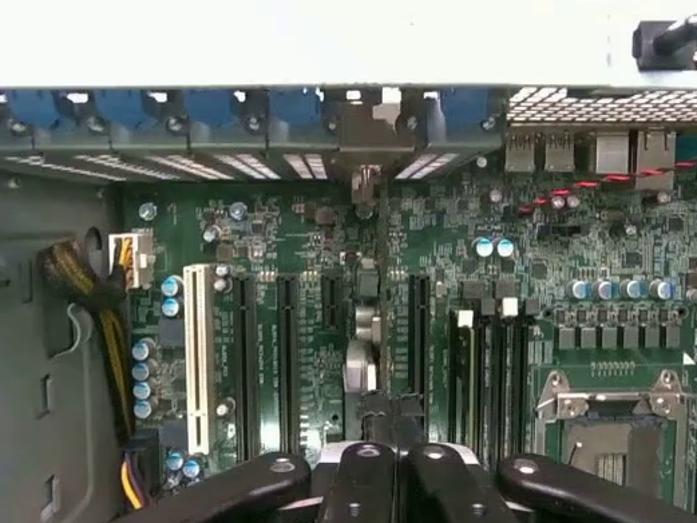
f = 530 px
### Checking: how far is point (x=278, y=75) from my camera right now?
9.5 cm

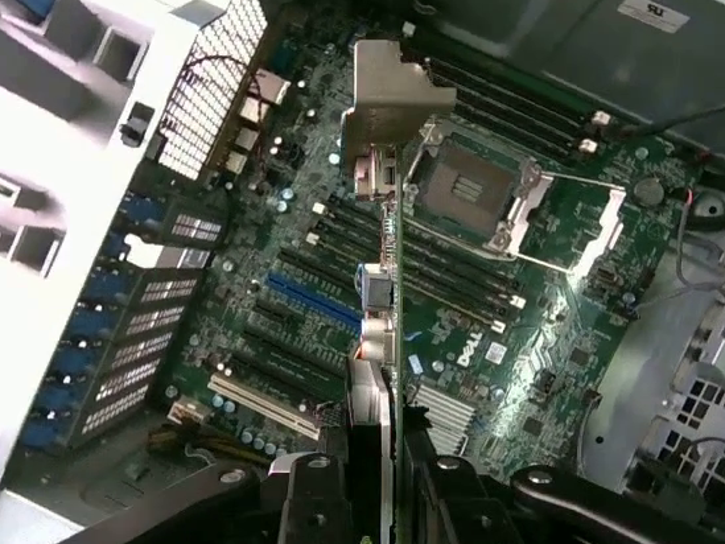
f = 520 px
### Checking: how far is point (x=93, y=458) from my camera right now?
27.9 cm

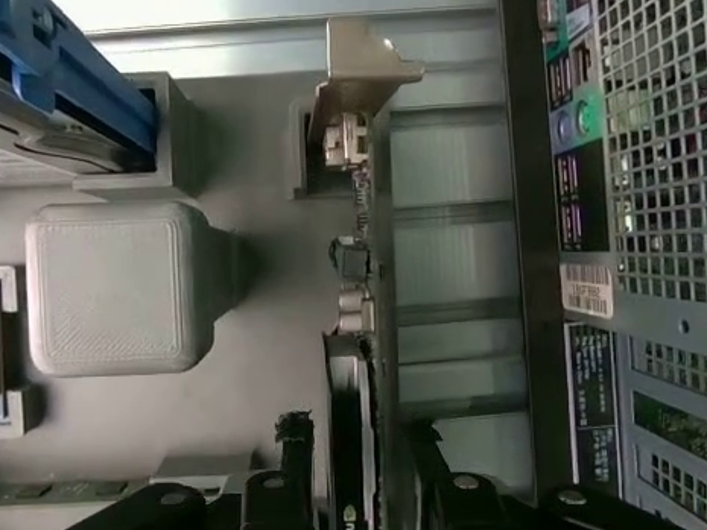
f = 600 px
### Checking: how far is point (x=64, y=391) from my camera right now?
23.2 cm

